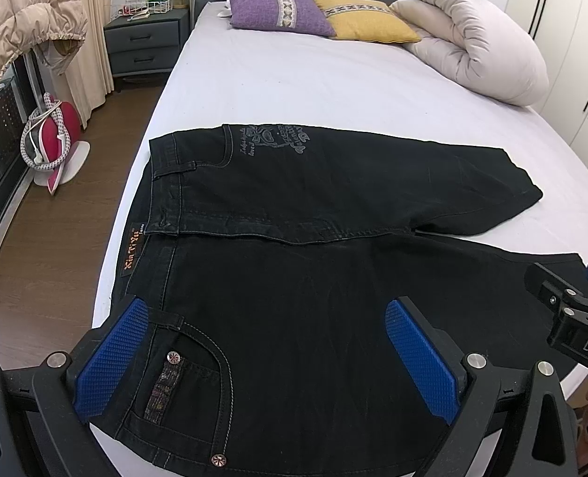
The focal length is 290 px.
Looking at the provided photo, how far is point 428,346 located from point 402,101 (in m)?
0.717

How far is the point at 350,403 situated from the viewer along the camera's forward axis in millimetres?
210

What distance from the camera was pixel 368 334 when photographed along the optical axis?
25.1cm

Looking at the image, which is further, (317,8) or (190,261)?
(317,8)

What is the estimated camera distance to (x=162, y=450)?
0.153 metres

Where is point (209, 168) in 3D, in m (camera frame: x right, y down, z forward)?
(-0.103, -0.086, 0.338)

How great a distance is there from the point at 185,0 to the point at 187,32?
0.257 m

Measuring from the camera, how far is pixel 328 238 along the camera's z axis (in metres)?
0.309

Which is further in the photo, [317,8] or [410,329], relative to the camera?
[317,8]

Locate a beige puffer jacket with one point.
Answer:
[18, 23]

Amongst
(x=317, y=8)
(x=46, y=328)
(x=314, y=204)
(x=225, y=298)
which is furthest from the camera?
(x=317, y=8)

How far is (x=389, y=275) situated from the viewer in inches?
11.67

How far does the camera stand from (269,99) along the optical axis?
20.71 inches

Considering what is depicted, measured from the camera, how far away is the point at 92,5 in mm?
835

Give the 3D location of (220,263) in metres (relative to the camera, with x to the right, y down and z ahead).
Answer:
(-0.070, 0.024, 0.268)

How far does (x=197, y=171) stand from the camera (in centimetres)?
33.2

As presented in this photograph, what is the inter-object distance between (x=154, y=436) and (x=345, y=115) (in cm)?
58.1

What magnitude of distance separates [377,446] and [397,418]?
0.031 metres

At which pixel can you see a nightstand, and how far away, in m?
[144,44], 1.177 m
